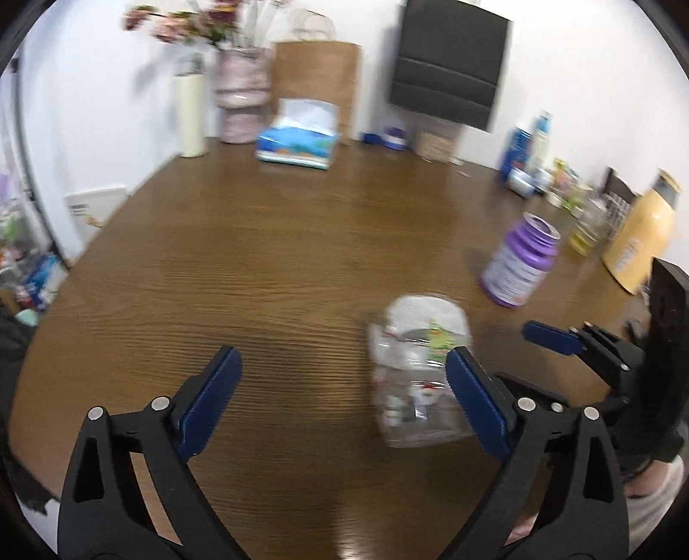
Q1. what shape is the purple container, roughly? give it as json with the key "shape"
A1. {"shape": "cylinder"}

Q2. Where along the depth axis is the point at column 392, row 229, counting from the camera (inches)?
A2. approx. 13.7 inches

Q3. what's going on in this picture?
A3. dark gripper fingers with blue pads reach over a brown wooden table that has a clear plastic package, a purple bottle and various household items along the back edge.

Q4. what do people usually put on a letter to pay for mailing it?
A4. a postage stamp

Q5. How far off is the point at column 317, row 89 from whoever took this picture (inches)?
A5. approx. 20.0 inches

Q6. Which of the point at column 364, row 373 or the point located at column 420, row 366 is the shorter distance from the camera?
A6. the point located at column 420, row 366

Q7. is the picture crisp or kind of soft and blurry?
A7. kind of soft and blurry

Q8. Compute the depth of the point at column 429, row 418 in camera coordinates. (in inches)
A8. approx. 5.1 inches

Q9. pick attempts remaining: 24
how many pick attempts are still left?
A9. 24 pick attempts

